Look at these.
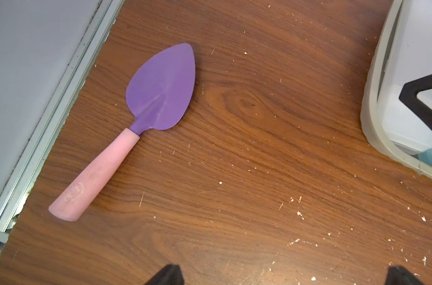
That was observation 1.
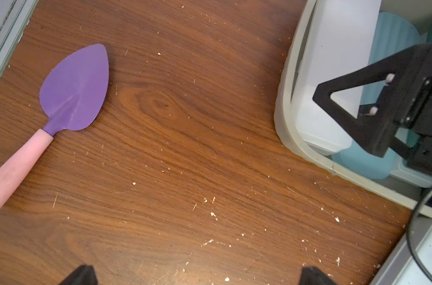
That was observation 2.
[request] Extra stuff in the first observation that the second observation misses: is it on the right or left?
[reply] Left.
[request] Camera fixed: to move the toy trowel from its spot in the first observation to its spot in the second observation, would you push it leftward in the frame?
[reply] Yes.
